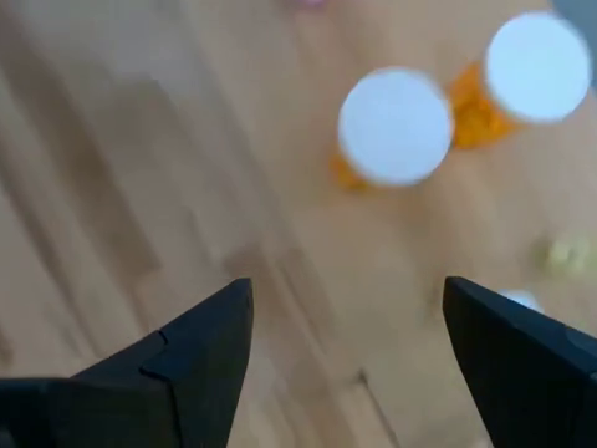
The distance between the lens and the white cap at column 396, row 116 is 15.8 centimeters.
The white cap at column 396, row 116 is roughly 4.6 centimeters across.
